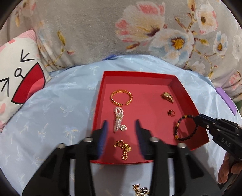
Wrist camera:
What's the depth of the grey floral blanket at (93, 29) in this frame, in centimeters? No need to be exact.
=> I'd say 26 centimeters.
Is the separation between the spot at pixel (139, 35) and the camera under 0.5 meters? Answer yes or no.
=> Yes.
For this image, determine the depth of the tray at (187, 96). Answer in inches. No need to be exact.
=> The camera is 8 inches from the tray at (187, 96).
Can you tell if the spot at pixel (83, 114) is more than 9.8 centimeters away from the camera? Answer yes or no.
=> Yes.
